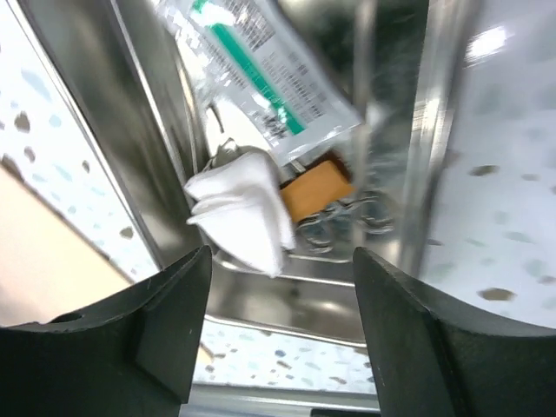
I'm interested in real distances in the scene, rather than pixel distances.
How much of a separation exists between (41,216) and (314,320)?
254 mm

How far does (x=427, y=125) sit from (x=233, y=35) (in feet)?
0.316

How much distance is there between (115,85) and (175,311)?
122 millimetres

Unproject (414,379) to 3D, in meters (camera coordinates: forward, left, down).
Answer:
(0.081, -0.031, 0.040)

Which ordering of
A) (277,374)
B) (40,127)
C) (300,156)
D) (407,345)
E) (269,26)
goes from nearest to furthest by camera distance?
(407,345), (269,26), (300,156), (40,127), (277,374)

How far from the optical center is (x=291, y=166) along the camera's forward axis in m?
0.188

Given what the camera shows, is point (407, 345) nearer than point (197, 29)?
Yes

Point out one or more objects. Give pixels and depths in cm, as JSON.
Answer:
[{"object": "tray", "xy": [287, 300], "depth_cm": 25.2}, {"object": "small orange packet", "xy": [317, 186], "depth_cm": 18.6}]

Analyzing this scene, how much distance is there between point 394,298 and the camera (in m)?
0.095

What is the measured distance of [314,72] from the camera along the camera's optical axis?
0.147 meters

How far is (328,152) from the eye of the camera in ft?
0.592

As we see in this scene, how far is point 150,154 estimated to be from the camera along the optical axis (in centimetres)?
19.4

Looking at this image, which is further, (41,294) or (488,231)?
(41,294)

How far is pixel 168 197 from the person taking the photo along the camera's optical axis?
0.214m

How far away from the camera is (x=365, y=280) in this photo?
0.129m

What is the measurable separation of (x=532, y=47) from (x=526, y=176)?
6.1cm

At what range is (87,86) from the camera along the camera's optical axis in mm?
149

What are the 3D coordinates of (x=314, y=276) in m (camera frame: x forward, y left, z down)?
(0.254, -0.022, 0.047)
